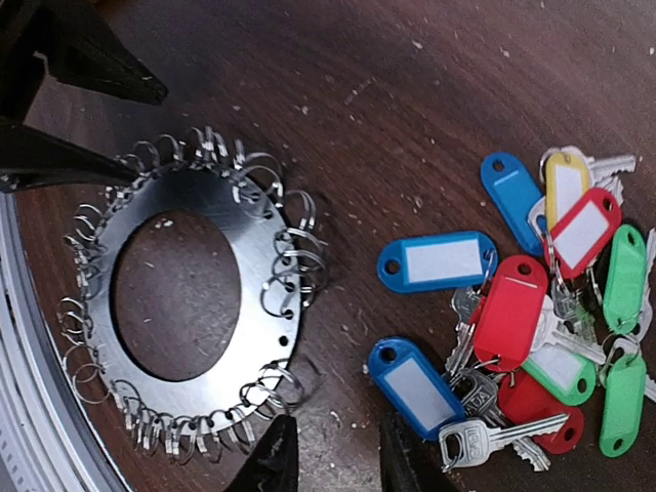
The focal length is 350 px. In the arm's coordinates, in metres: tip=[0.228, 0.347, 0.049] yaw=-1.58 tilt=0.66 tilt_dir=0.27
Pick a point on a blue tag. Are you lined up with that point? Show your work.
Blue tag: pixel (417, 392)
Going straight down, the gripper lands at: (359, 399)
Error right in the picture ≈ 0.023 m
Error up in the picture ≈ 0.004 m
Picture right, in the arm's axes = (cos(yaw), sin(yaw)) = (cos(-1.58), sin(-1.58)) = (-0.009, -1.000)
Picture up, in the arm's axes = (-sin(yaw), cos(yaw)) = (1.000, -0.009)
Move = error right × picture right + error up × picture up = 0.023 × (-0.009, -1.000) + 0.004 × (1.000, -0.009) = (0.004, -0.023) m
Target = tip + move = (0.228, 0.347) + (0.004, -0.023) = (0.232, 0.324) m
Length of the move = √(0.004² + (-0.023)²) = 0.023 m
Lined up (within 0.02 m)? 0.023 ≥ 0.02, so no
